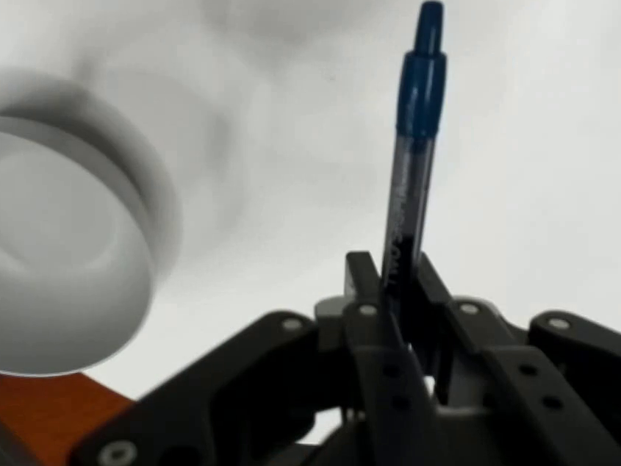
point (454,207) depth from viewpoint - 0.366 m.
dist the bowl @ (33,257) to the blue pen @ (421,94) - 0.327 m.
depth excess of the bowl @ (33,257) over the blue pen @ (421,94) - 0.234 m.
